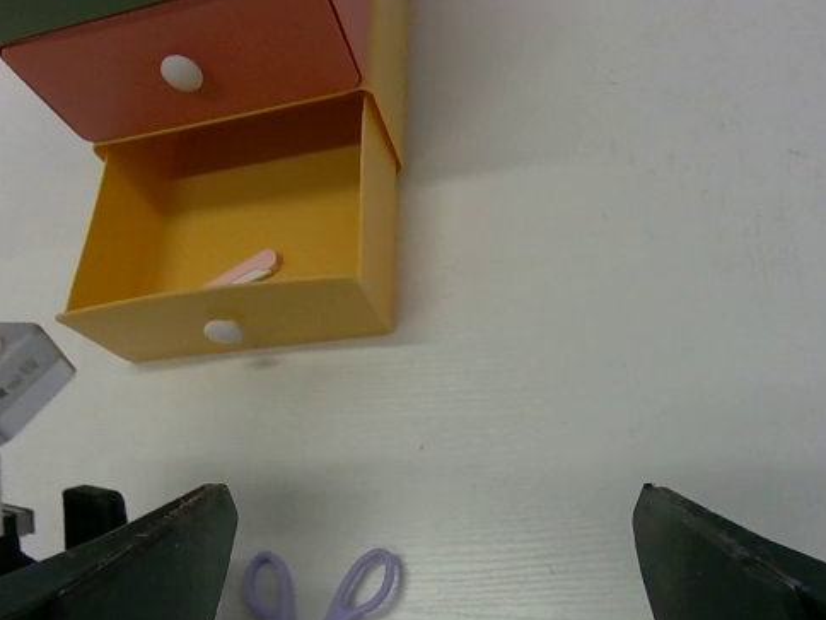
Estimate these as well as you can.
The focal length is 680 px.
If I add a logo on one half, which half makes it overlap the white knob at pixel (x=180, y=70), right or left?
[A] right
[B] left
B
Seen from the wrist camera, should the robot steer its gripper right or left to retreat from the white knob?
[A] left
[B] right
B
